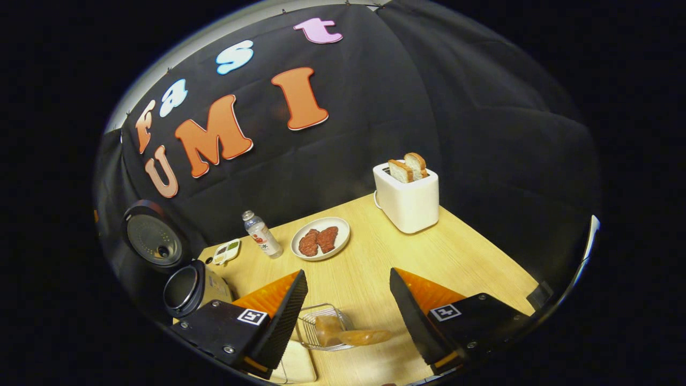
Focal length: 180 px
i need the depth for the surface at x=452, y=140 59.4 centimetres
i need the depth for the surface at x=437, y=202 36.5 centimetres
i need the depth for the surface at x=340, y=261 40.0 centimetres
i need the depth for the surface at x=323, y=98 54.1 centimetres
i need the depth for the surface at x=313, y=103 54.4 centimetres
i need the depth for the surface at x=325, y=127 58.9 centimetres
